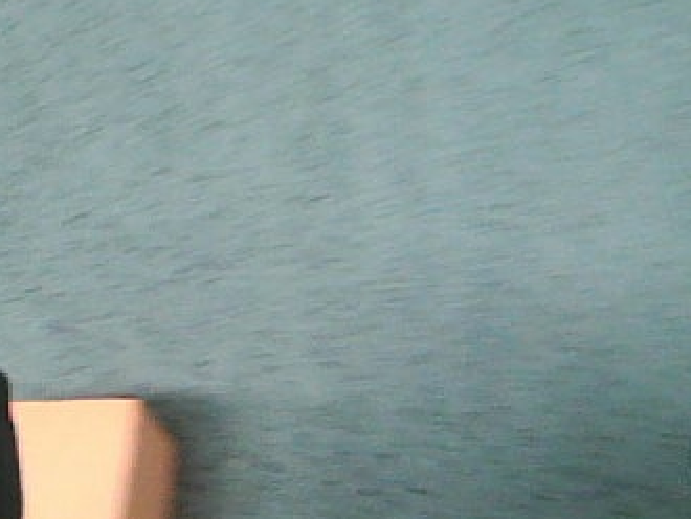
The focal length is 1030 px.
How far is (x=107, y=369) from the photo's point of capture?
0.355m

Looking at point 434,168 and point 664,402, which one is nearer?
point 664,402

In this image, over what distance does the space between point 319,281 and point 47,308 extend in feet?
0.312

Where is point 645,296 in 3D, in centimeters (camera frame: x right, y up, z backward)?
(10.4, -1.2, -35.9)

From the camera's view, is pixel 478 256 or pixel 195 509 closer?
pixel 195 509

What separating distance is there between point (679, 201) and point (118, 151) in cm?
20.8

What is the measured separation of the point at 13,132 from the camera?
39.2 cm

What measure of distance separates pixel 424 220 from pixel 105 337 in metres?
0.118

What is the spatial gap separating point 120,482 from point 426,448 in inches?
4.09

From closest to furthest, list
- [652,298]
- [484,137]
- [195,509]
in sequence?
[195,509] < [652,298] < [484,137]

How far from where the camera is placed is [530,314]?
357 millimetres

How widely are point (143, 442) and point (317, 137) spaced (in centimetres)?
14.1

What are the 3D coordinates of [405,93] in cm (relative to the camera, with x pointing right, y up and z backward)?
(2.3, 6.4, -39.5)

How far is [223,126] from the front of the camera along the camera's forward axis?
0.391 metres

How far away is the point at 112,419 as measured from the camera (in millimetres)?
286

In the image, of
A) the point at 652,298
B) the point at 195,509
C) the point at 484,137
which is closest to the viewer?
the point at 195,509

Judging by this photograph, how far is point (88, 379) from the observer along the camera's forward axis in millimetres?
354

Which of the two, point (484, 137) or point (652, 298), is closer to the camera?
point (652, 298)

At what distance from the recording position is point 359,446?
13.42 inches

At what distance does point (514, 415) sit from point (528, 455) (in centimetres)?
1.3

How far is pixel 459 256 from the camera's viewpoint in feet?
1.202

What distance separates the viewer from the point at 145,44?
407 mm

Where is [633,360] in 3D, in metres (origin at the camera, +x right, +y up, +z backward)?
(0.096, -0.034, -0.350)
